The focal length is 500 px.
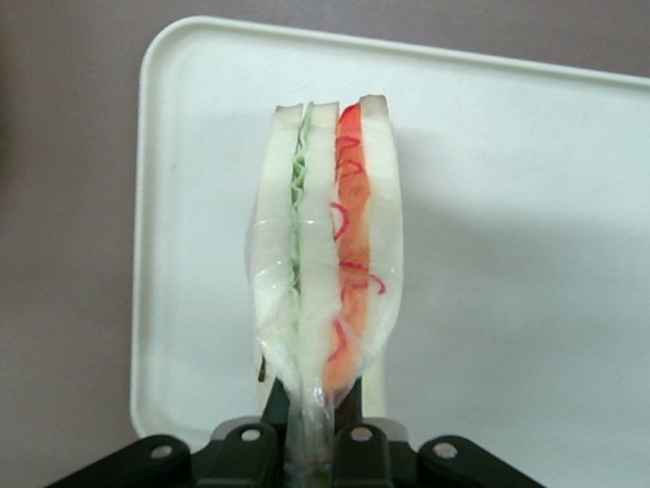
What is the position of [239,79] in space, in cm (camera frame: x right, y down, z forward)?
(-4.6, -8.8, 27.2)

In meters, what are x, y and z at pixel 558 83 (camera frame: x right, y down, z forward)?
(0.119, -0.081, 0.246)

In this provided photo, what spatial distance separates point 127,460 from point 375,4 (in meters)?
0.230

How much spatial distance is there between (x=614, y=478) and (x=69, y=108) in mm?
387

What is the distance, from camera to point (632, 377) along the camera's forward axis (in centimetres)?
27.7

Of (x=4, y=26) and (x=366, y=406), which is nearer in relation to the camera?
(x=366, y=406)

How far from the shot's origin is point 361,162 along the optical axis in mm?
159

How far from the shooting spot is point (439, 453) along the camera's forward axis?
10.7 cm

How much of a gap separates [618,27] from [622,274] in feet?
0.420

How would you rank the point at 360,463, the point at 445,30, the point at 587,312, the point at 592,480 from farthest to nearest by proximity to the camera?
the point at 592,480
the point at 587,312
the point at 445,30
the point at 360,463

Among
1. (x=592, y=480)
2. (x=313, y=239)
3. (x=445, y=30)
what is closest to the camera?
(x=313, y=239)

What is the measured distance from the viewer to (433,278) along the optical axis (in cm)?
28.2

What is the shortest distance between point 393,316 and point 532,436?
21.0 centimetres

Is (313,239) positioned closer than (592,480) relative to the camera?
Yes

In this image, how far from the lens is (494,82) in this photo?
25.1 cm

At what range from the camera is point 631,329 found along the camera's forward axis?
0.270m

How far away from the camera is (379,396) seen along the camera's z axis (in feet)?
0.492

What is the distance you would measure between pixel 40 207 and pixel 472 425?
0.291 metres

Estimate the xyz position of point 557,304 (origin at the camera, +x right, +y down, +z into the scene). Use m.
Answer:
(0.130, 0.034, 0.274)

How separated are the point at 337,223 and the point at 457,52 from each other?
0.149 meters

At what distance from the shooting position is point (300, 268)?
14.5cm

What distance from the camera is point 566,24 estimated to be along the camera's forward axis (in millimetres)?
239

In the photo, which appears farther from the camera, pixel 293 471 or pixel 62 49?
pixel 62 49
